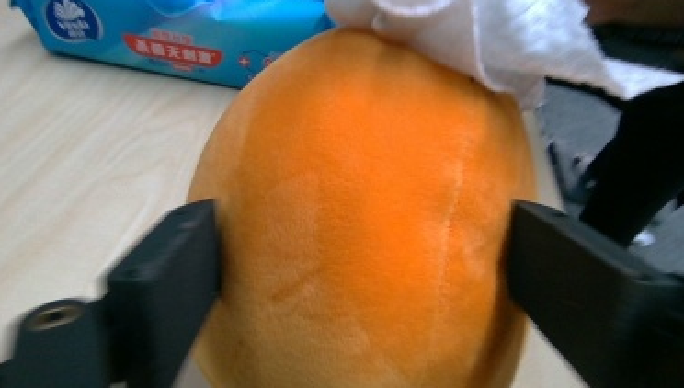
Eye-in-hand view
depth reading for the round orange plush fruit @ (361, 225): 3.1 in
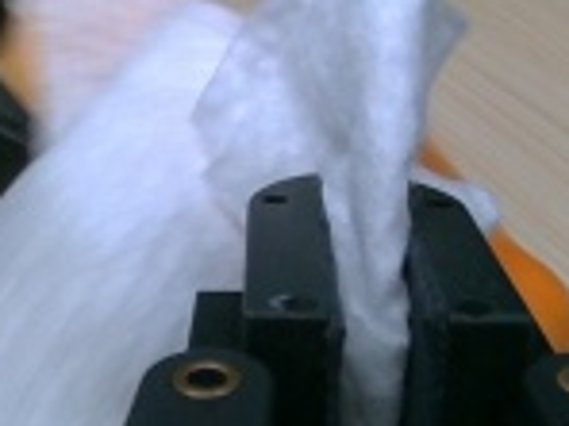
depth reading for the spot at (547, 78): 14.7 in
